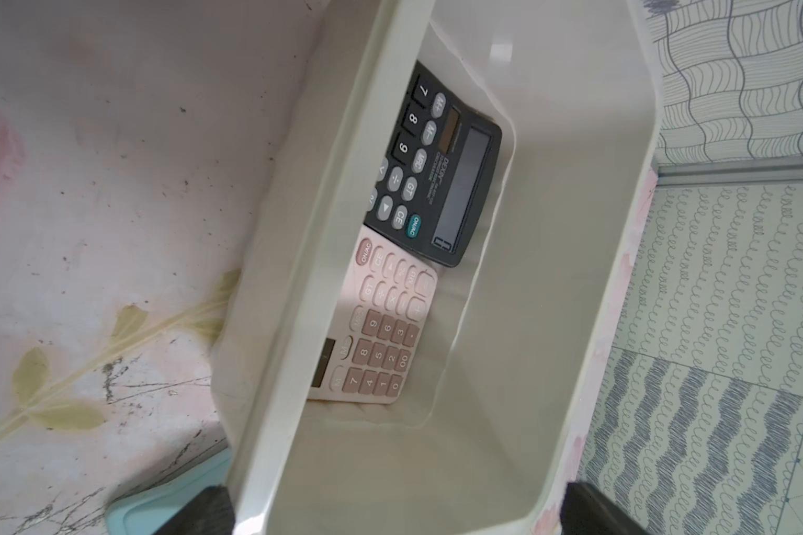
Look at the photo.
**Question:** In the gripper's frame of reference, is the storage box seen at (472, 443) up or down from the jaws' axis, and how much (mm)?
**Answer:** 127 mm down

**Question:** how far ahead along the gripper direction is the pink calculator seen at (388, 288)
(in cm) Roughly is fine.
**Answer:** 18 cm

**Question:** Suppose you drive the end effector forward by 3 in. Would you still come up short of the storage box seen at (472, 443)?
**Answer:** yes

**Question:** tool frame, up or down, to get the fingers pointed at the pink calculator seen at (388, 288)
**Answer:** down

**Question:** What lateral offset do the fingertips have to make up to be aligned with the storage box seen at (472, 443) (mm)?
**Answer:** 59 mm to the right

